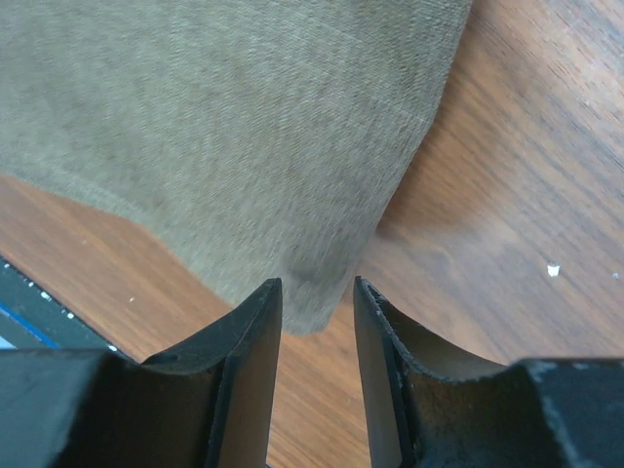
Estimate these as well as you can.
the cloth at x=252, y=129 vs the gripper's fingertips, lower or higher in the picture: higher
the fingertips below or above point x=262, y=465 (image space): above
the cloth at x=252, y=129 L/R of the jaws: left
